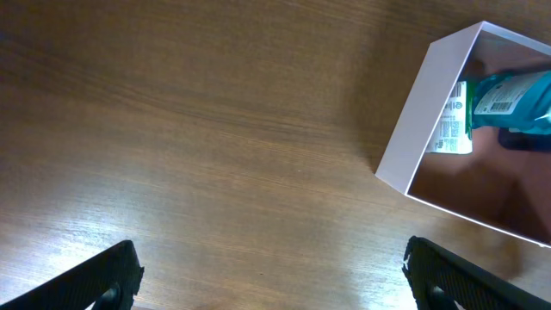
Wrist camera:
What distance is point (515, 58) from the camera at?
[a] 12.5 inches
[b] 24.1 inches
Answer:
[a]
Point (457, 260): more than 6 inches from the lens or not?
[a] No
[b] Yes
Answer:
[a]
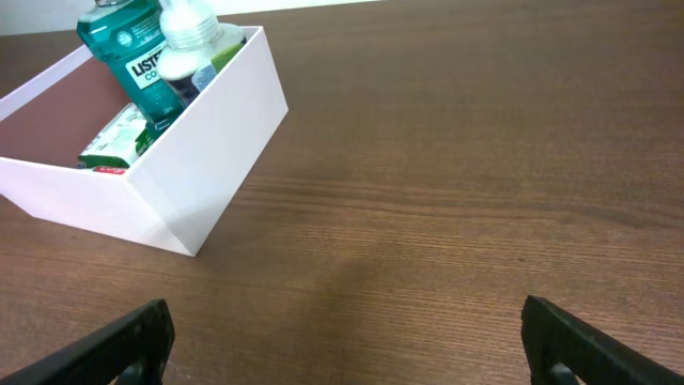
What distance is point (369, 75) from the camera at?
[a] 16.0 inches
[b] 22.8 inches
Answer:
[a]
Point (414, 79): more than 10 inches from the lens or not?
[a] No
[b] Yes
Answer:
[b]
